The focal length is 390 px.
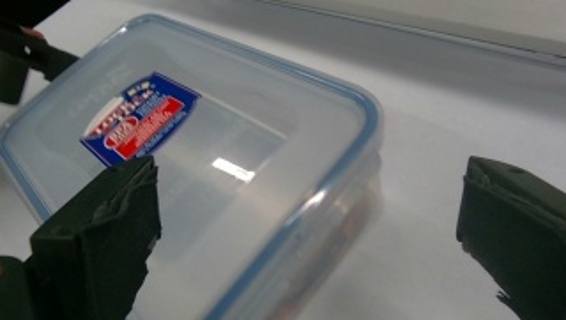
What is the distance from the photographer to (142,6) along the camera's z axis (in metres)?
0.403

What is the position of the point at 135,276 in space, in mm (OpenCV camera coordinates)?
(-31, 24, 79)

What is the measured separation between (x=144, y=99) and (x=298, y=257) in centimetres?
11.0

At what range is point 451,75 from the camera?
23.2cm

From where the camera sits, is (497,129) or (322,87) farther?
(497,129)

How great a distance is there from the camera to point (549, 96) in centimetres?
20.5

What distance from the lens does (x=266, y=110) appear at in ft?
0.522

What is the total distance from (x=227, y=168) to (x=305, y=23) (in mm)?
197

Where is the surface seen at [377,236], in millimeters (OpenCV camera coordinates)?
(46, 37, 190)

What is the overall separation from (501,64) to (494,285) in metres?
0.131

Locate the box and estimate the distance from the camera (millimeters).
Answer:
[193, 163], 153 millimeters

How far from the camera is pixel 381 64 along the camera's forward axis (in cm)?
25.5

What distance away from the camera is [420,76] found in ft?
0.785

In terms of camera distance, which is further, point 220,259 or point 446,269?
point 446,269

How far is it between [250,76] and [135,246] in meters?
0.111

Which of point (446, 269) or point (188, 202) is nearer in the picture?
point (188, 202)

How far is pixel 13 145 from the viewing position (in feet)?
0.663

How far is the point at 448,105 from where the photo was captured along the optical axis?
221mm
